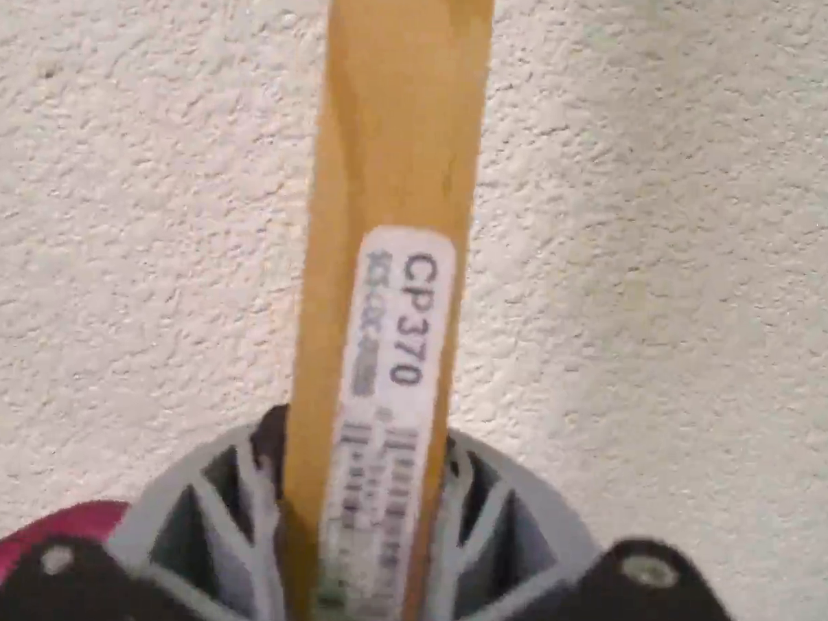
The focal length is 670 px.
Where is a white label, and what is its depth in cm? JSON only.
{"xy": [406, 269], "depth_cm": 8.0}
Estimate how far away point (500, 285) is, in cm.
17.7
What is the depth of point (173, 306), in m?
0.182
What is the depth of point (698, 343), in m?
0.177
